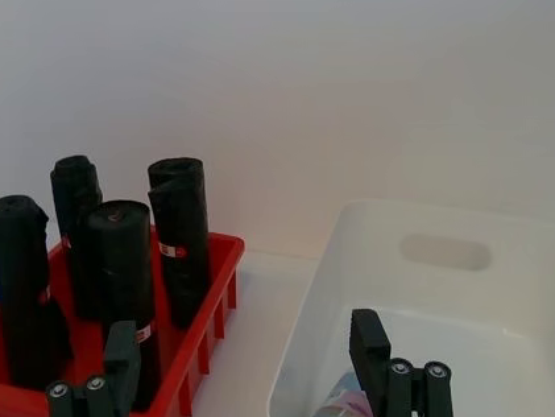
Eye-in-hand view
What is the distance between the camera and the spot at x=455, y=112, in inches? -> Roughly 20.5 in.
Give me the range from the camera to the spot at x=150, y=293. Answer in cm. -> Approximately 37.5 cm.
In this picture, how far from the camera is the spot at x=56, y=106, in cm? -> It's 60.4 cm away.
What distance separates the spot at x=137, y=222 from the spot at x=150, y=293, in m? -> I get 0.059 m.
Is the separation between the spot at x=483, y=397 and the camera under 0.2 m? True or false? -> False
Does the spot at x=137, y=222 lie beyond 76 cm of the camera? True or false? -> False
